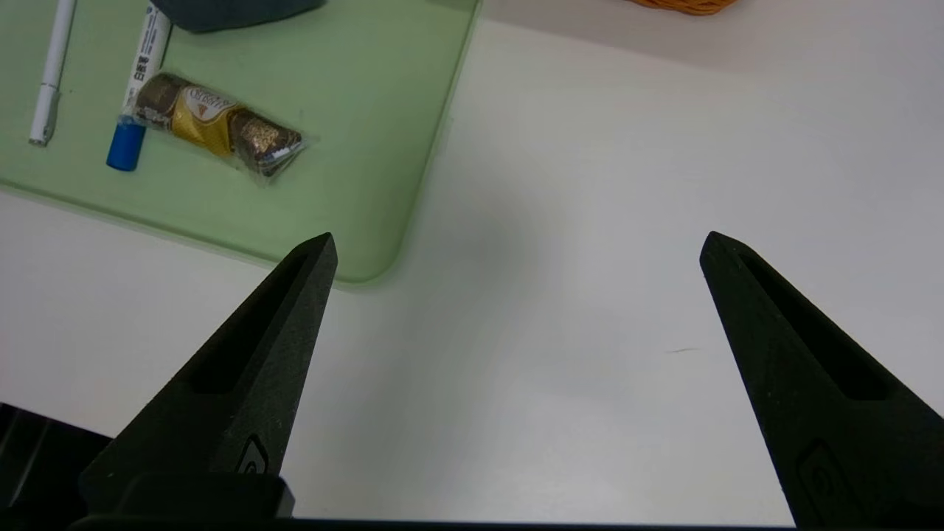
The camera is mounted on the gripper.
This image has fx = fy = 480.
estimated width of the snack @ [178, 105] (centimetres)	3.9
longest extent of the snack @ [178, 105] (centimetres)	11.7
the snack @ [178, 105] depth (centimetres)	32.4
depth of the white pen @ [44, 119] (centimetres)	35.6
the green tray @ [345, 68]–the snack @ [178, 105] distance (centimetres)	11.7
